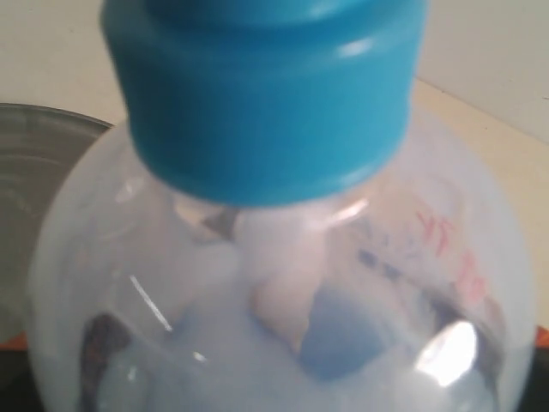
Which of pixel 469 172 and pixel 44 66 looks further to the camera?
pixel 469 172

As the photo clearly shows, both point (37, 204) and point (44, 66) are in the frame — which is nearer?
point (37, 204)

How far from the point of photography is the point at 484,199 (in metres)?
0.35

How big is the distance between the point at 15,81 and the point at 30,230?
13.3 centimetres

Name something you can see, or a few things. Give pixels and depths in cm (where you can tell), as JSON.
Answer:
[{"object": "plate", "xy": [43, 172], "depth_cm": 26.0}, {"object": "bottle", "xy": [283, 284]}]

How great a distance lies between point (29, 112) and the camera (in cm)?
27.5

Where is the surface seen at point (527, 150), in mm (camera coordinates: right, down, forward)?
(255, -40, 429)

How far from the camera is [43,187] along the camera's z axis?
25.4cm

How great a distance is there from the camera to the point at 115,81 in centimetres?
33.4

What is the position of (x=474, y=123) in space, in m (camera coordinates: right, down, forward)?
(0.206, -0.068, 0.436)

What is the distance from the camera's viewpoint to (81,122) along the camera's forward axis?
282 millimetres

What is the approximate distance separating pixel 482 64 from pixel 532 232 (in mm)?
181

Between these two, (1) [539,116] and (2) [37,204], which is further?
(1) [539,116]

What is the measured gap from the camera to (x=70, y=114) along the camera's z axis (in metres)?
0.28

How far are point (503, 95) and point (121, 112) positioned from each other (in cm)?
37.6

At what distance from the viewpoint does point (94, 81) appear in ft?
1.08

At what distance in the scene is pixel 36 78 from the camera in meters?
0.31

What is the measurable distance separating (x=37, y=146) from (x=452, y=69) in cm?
39.6
